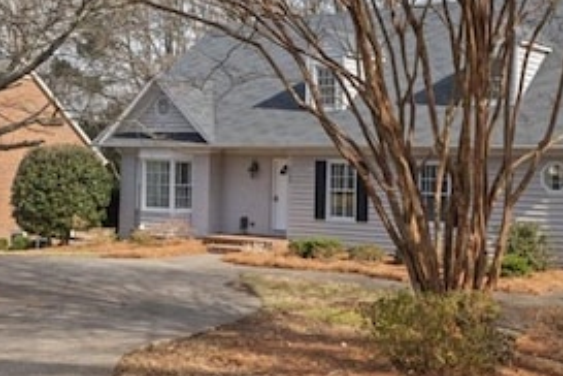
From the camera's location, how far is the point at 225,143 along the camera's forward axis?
24.5m

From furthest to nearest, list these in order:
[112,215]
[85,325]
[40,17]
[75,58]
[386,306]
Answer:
1. [112,215]
2. [75,58]
3. [40,17]
4. [85,325]
5. [386,306]

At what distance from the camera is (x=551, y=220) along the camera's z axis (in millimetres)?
20244

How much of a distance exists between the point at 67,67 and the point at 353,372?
14.4 metres

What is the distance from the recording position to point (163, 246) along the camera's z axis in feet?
76.2

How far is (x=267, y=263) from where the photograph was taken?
20.2 m

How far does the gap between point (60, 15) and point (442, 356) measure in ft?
26.7

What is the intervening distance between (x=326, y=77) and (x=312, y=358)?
15448 mm

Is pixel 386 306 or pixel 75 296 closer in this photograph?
pixel 386 306

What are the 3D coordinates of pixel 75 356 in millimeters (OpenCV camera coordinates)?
(-1826, 1492, 8908)

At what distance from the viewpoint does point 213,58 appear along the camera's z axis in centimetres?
2589

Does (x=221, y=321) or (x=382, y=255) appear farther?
(x=382, y=255)

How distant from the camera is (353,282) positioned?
57.6 feet

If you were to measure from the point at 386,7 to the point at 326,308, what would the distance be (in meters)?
4.49

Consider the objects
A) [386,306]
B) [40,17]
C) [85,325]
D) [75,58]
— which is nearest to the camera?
[386,306]

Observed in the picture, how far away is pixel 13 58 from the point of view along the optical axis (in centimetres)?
1462

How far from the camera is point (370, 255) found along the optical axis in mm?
20790

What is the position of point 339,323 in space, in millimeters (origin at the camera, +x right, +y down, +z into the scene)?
(705, 1622, 11680)

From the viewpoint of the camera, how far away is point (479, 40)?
8505 millimetres

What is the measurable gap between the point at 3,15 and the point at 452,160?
765 centimetres

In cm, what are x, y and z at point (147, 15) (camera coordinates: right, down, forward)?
(-214, -277, 1558)

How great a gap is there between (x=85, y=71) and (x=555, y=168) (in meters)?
11.8
